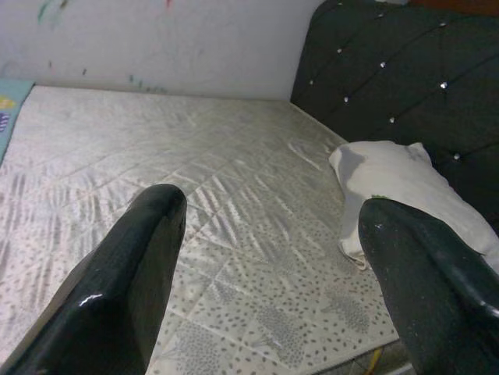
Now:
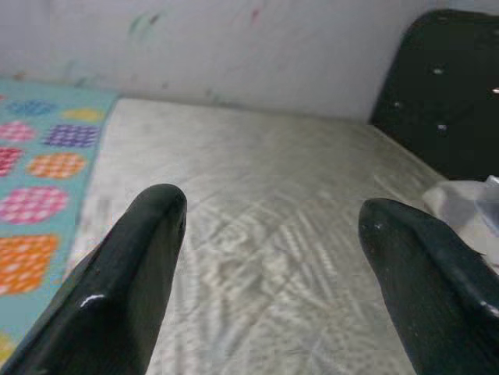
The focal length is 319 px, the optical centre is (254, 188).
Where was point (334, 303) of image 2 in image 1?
[237, 244]
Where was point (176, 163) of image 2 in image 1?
[96, 143]
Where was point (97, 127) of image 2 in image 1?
[9, 114]
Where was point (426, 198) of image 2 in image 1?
[330, 159]
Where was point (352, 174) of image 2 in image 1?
[268, 145]
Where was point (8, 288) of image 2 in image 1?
out of view
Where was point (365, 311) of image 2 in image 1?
[264, 248]
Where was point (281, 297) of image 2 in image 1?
[191, 243]
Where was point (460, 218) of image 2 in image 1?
[350, 170]
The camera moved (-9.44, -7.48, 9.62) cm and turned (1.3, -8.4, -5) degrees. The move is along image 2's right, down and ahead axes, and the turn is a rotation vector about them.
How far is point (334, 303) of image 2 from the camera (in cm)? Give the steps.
In image 1: (237, 244)
Lens distortion: small
Corrected for the turn = (237, 244) rotated by (-1.3, 8.4, 5) degrees = (279, 252)
Shift in x = 279 − 334 = -55 px
Pixels from centre = 279 − 254 = 25 px
Depth = (focal length × move right − pixels from centre × move ahead) ÷ shift = (319 × (-9.44) − 25 × 9.62) ÷ (-55) = (-3011.36 − 240.5) ÷ (-55) = -3251.86 ÷ (-55) = 59.1 cm
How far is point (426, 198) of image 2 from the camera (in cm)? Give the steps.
In image 1: (330, 159)
Lens distortion: small
Corrected for the turn = (330, 159) rotated by (-1.3, 8.4, 5) degrees = (383, 174)
Shift in x = 383 − 426 = -43 px
Pixels from centre = 383 − 254 = 129 px
Depth = (focal length × move right − pixels from centre × move ahead) ÷ shift = (319 × (-9.44) − 129 × 9.62) ÷ (-43) = (-3011.36 − 1240.98) ÷ (-43) = -4252.34 ÷ (-43) = 98.9 cm
